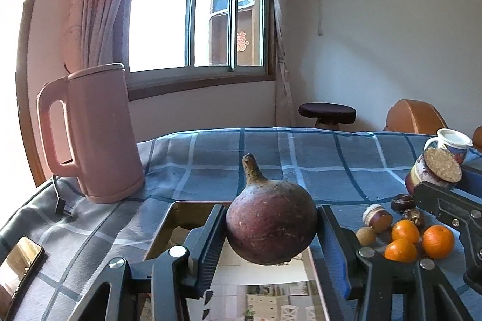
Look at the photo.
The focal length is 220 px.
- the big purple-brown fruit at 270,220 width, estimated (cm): 4.4
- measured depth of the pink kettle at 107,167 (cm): 28.4
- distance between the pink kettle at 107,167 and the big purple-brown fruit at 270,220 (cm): 33.2
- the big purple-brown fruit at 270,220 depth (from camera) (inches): 3.6
